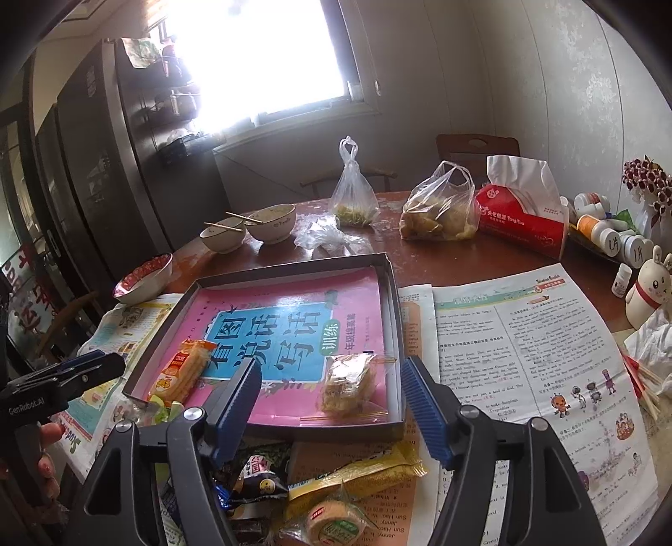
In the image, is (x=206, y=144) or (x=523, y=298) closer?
(x=523, y=298)

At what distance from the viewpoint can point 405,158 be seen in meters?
1.137

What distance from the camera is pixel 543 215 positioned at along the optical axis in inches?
11.54

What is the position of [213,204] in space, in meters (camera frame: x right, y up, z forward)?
(-0.627, 0.466, 1.186)

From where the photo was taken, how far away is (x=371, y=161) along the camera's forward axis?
3.854ft

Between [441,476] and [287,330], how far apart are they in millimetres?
218

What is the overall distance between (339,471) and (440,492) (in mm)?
78

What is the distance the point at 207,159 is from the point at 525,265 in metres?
1.408

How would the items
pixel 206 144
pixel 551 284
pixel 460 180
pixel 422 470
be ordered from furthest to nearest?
pixel 206 144, pixel 460 180, pixel 551 284, pixel 422 470

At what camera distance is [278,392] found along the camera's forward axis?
0.224m

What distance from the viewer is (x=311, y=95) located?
104.3 cm

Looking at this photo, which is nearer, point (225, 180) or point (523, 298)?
point (523, 298)

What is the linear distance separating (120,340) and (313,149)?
119.7 centimetres

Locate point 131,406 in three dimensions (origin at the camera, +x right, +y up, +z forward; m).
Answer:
(-0.263, -0.147, 0.236)

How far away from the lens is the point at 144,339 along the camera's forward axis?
1.124 feet

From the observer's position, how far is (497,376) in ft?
0.648

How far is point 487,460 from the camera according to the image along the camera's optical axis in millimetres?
50
